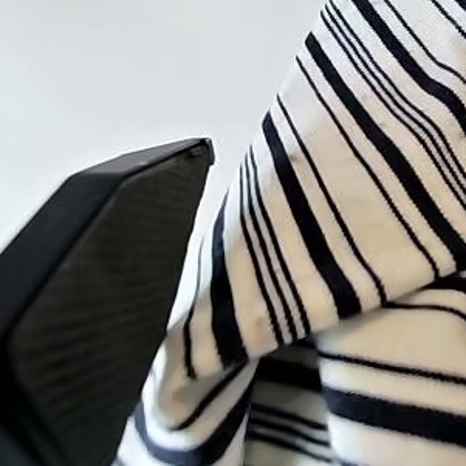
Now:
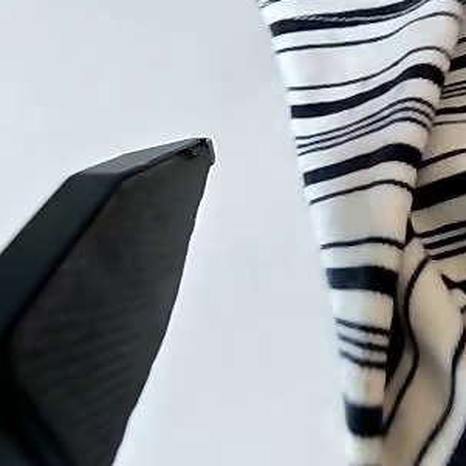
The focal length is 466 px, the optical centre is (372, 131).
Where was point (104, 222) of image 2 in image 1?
on the gripper
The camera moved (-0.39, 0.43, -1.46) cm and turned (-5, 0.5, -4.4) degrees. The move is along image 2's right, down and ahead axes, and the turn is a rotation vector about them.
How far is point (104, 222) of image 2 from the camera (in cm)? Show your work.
Match in image 1: it moves with the camera, so can't triangulate
Estimated depth ≈ 6.4 cm
